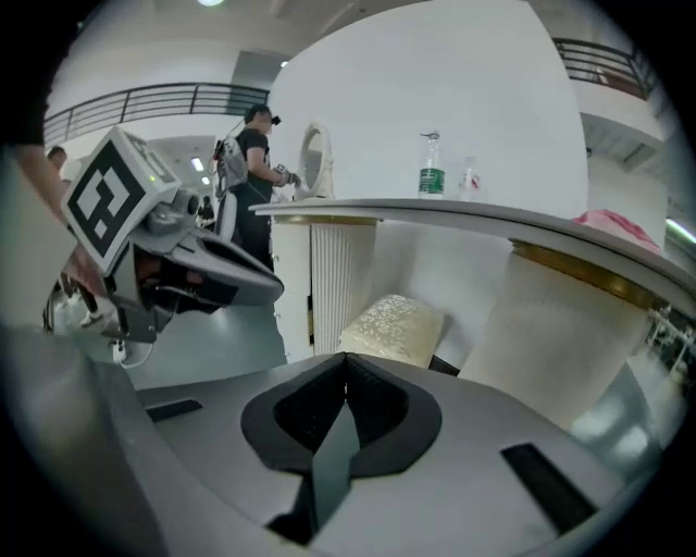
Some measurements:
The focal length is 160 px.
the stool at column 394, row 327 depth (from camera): 18.7 inches.
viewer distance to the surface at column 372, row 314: 21.0 inches.
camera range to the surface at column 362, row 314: 21.3 inches.
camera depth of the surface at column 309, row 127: 47.3 inches.
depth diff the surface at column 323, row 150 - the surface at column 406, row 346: 26.6 inches.
